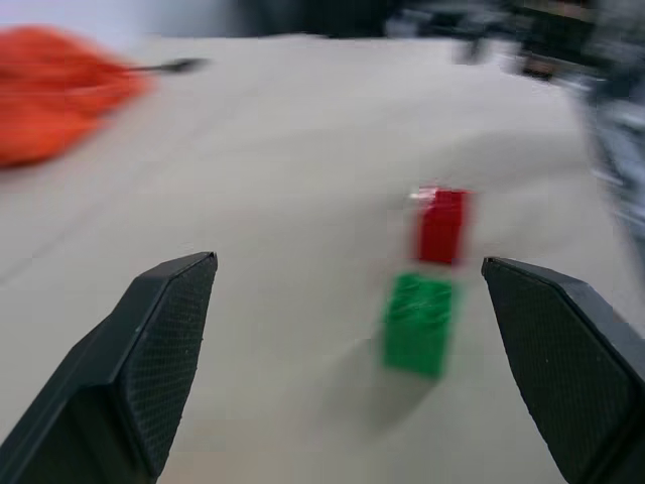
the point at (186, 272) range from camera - 8.2 cm
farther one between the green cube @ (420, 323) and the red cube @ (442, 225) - The red cube
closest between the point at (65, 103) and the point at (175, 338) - The point at (175, 338)
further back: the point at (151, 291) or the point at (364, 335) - The point at (364, 335)
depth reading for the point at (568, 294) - 7.1 cm
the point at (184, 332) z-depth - 7.9 cm
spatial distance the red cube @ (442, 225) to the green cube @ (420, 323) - 8.5 cm
